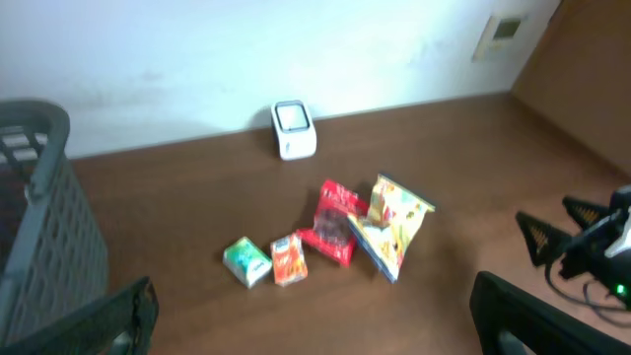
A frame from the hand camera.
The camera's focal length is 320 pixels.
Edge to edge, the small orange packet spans 5.4 centimetres.
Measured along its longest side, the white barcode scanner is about 14.0 centimetres.
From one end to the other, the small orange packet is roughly 7.9 centimetres.
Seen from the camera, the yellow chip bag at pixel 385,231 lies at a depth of 55.4 centimetres.
